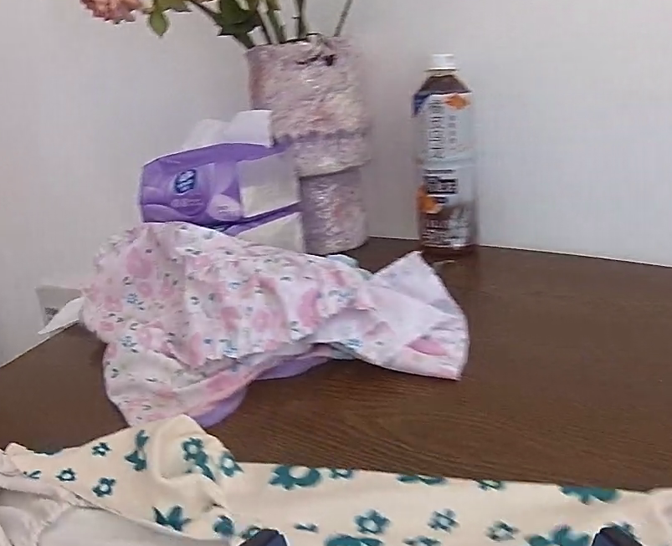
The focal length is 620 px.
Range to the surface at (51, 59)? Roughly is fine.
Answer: 1.10 m
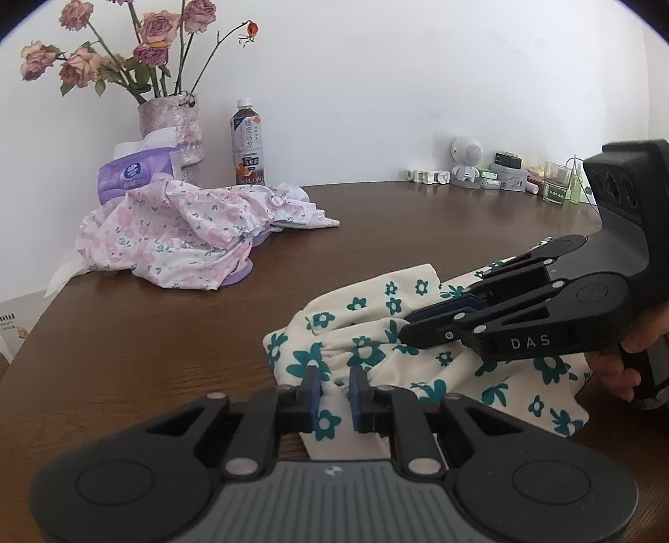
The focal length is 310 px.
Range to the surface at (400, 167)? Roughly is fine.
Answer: 0.72 m
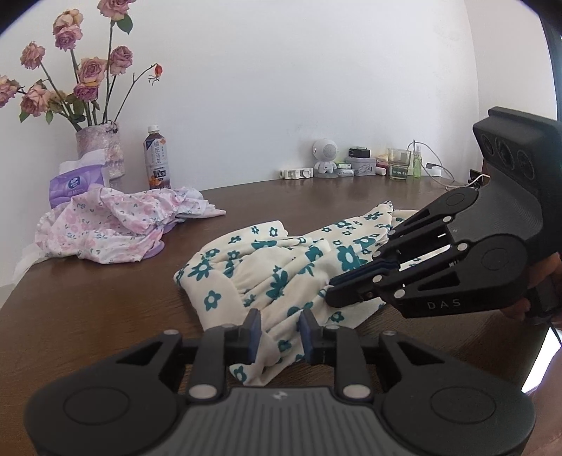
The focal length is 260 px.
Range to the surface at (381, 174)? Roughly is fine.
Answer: 0.91 m
